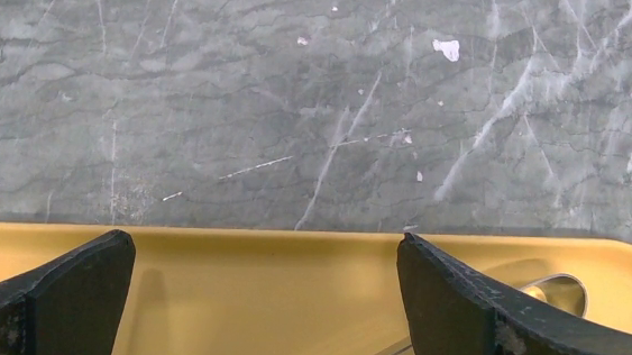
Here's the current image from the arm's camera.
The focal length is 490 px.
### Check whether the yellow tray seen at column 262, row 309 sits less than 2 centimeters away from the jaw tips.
nope

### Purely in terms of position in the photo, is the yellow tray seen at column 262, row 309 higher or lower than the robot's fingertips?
lower

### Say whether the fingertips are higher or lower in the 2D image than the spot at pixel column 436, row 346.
higher

